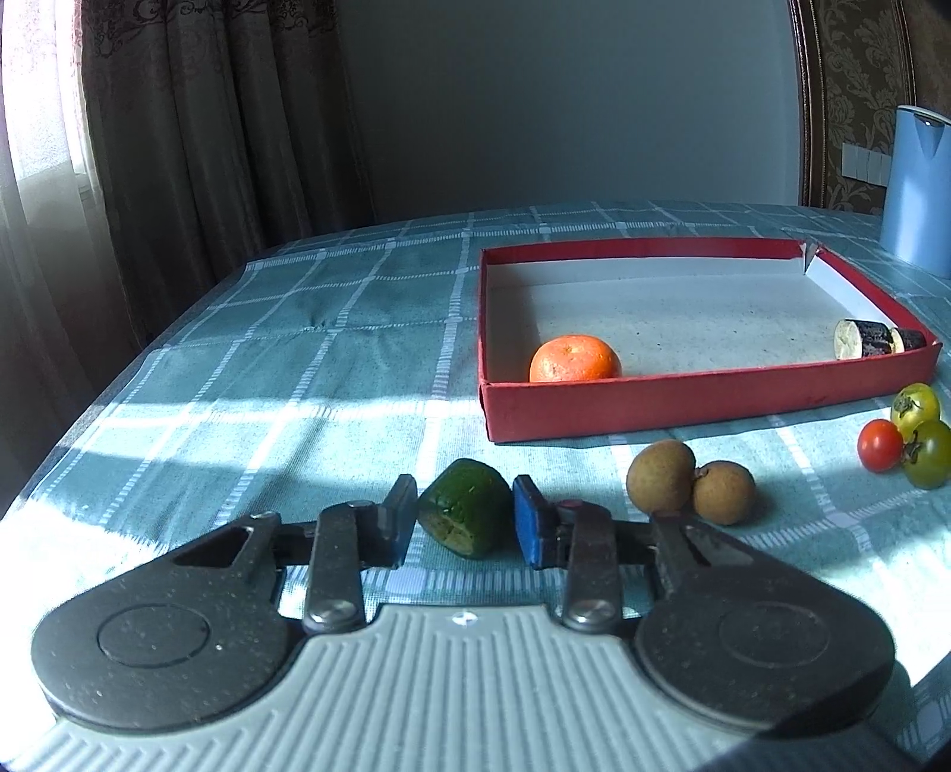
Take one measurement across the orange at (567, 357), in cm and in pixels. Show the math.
Real span ~ 4.0 cm
Endpoints: (532, 359), (617, 356)
Apparent span = sqrt((617 - 532)**2 + (359 - 356)**2) = 85 px
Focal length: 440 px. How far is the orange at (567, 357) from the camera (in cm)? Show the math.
Distance from the camera = focal length * real span / apparent span = 440 * 4.0 / 85 = 20.7 cm
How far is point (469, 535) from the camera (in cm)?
12.8
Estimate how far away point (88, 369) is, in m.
0.55
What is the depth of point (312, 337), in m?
0.33
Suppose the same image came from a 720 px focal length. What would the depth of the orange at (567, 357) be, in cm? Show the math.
Distance from the camera = focal length * real span / apparent span = 720 * 4.0 / 85 = 33.9 cm
